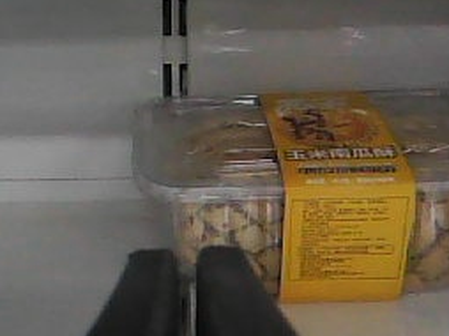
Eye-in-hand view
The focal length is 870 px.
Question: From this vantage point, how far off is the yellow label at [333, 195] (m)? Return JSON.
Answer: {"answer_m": 0.487}

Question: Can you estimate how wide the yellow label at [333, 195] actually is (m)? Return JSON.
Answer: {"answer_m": 0.072}

